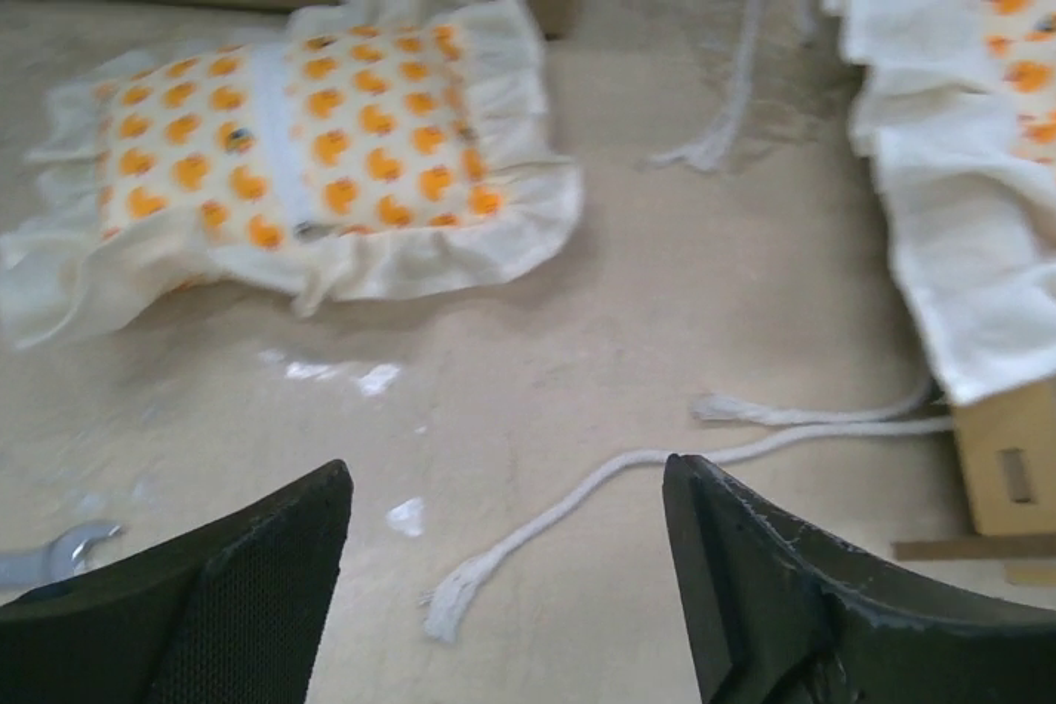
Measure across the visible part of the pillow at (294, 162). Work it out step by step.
Physical size ≈ 25.4 cm
Endpoints: (50, 203), (546, 122)
Size in pixels = √((546 − 50)² + (203 − 122)²) = 503 px
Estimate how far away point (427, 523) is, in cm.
29.9
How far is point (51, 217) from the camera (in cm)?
30.8
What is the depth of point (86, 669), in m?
0.058
